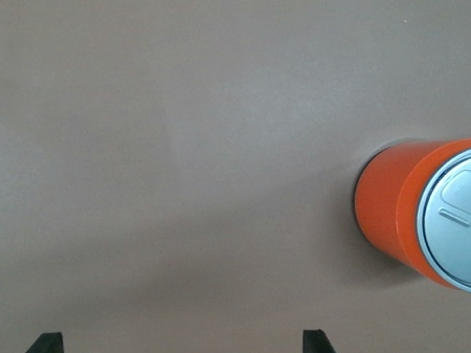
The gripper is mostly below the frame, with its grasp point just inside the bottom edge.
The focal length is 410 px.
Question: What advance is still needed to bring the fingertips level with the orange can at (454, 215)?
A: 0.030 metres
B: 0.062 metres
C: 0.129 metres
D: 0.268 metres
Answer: D

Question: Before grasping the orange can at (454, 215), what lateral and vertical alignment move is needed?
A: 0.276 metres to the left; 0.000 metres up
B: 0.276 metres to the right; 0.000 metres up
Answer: B

